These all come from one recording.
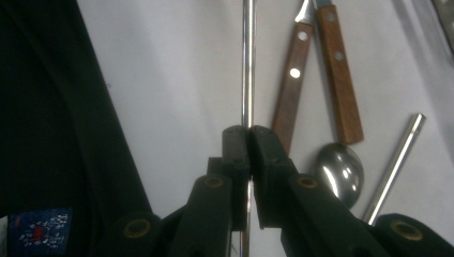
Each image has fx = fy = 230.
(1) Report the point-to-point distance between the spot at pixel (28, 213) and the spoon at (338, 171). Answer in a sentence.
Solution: A string stretched from the spot at pixel (28, 213) to the spoon at (338, 171) would measure 25.1 centimetres.
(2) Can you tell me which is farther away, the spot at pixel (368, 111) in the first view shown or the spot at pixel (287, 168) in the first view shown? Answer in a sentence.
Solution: Comparing how far the spot at pixel (368, 111) in the first view shown and the spot at pixel (287, 168) in the first view shown are from the camera, the farther is the spot at pixel (368, 111) in the first view shown.
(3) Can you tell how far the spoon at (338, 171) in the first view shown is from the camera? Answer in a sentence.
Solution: The estimated depth of the spoon at (338, 171) in the first view shown from the camera is 15.9 centimetres.
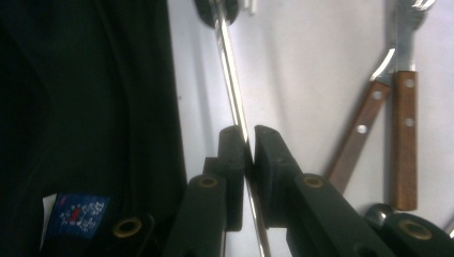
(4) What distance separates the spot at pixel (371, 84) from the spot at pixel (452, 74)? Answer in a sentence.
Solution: The estimated distance from the spot at pixel (452, 74) to the spot at pixel (371, 84) is 6.4 centimetres.
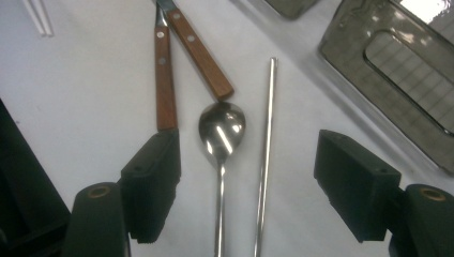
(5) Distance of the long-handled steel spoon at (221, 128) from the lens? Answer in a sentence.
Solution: From the lens, the long-handled steel spoon at (221, 128) is about 18.1 centimetres away.
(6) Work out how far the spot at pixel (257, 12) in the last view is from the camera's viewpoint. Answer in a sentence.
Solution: The camera is separated from the spot at pixel (257, 12) in the last view by 22.1 centimetres.
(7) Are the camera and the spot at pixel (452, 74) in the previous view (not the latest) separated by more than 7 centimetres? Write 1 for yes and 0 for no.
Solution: 1
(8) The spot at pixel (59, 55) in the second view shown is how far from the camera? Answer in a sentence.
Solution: The scene depth at the spot at pixel (59, 55) in the second view shown is 20.0 centimetres.
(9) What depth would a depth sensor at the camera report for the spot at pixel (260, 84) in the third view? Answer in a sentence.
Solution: The picture puts the spot at pixel (260, 84) in the third view at a depth of 20.1 centimetres.
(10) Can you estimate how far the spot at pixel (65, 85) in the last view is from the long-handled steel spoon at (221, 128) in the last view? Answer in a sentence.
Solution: The direct distance between the long-handled steel spoon at (221, 128) in the last view and the spot at pixel (65, 85) in the last view works out to 14.8 centimetres.
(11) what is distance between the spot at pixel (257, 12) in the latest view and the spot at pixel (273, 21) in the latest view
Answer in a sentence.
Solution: As the crow flies, the spot at pixel (257, 12) in the latest view to the spot at pixel (273, 21) in the latest view is 1.8 centimetres.
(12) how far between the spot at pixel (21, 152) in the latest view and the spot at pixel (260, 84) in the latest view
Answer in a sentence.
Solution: Measured point to point, the spot at pixel (21, 152) in the latest view and the spot at pixel (260, 84) in the latest view are 24.3 centimetres apart.
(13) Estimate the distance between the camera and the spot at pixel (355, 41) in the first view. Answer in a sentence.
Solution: In camera coordinates, the spot at pixel (355, 41) in the first view has a depth of 17.1 centimetres.
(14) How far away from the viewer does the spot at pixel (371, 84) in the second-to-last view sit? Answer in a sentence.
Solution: The spot at pixel (371, 84) in the second-to-last view sits 16.6 centimetres from the camera.
